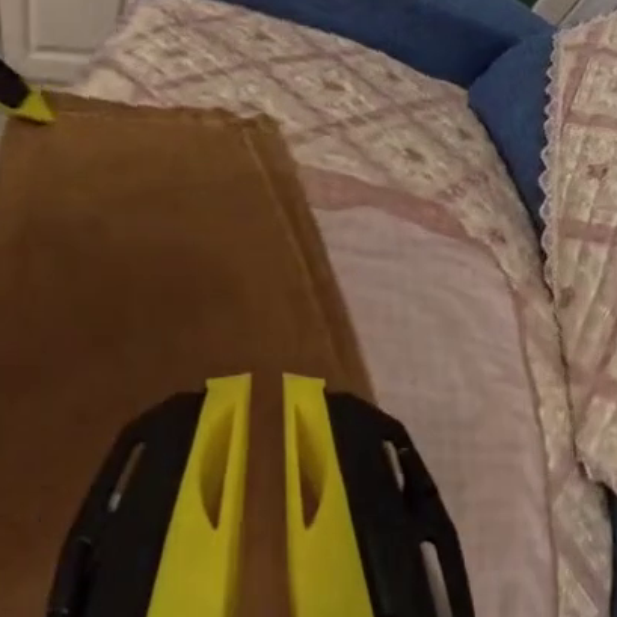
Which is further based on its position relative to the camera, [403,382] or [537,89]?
[537,89]

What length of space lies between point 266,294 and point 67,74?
4.545 ft

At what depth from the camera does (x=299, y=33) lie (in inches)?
28.12

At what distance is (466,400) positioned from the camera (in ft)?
1.278

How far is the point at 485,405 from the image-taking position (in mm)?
396

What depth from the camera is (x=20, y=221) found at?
1.074 feet

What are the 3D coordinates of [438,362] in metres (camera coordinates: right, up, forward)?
(0.125, -0.049, 0.398)

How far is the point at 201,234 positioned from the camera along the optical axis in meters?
0.376

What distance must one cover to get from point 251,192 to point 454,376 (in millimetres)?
269

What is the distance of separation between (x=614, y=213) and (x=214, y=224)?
465 millimetres

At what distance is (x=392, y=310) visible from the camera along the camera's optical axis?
0.408 m

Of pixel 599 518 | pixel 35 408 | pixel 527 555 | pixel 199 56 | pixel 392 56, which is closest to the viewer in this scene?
pixel 35 408

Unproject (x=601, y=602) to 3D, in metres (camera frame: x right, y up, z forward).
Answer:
(0.339, -0.305, 0.337)

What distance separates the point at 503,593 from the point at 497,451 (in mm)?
133

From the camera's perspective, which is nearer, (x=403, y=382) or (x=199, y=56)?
(x=403, y=382)

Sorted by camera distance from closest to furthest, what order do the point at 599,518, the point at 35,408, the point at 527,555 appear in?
the point at 35,408, the point at 527,555, the point at 599,518

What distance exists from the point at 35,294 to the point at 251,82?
431 mm

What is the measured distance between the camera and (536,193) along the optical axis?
59.4 centimetres

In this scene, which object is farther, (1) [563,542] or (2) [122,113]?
(2) [122,113]

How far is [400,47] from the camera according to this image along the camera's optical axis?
770mm

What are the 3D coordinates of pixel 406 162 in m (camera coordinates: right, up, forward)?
(0.137, 0.207, 0.584)

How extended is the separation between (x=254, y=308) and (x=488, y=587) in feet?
1.031

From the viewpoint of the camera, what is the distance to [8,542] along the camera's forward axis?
0.655 ft
